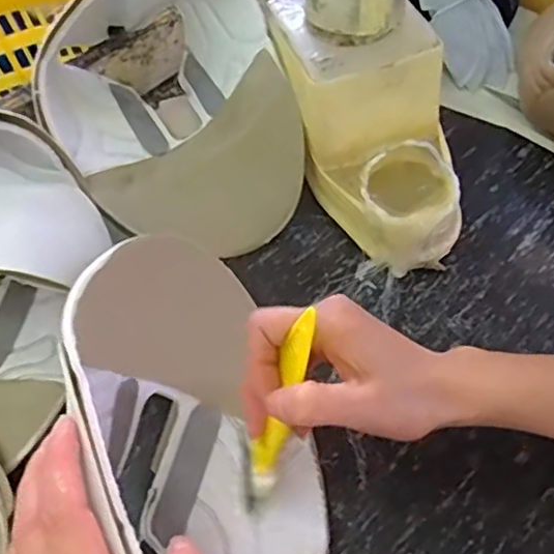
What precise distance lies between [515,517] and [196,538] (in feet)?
0.602

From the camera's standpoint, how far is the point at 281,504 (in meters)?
0.372

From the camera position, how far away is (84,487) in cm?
27.2

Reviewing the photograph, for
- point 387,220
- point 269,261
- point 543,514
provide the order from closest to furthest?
point 543,514
point 387,220
point 269,261

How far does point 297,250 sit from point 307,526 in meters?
0.204

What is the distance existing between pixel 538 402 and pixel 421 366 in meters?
0.063

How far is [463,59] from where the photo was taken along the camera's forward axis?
588 mm

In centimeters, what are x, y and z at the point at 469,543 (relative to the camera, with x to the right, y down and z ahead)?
(11.0, 15.1, 35.9)

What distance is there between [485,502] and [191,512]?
0.562 feet

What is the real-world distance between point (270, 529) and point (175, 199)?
244 millimetres

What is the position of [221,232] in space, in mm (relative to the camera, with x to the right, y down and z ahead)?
(-42, -34, 486)

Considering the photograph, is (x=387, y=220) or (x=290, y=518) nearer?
(x=290, y=518)

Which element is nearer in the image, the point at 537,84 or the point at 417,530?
the point at 417,530

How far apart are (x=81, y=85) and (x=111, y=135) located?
4.8cm

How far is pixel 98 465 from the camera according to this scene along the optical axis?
0.280m

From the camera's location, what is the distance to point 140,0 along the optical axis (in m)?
0.492

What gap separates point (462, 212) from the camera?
47.4 cm

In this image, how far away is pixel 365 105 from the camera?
439 mm

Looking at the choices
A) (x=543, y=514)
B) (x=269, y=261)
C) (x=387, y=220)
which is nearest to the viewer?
(x=543, y=514)

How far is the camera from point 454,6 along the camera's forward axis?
58.2 centimetres

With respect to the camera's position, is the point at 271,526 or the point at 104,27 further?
the point at 104,27

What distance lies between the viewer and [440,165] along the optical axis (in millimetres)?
455

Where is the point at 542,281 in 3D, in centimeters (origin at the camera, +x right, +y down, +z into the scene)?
(19.3, 0.3, 44.7)
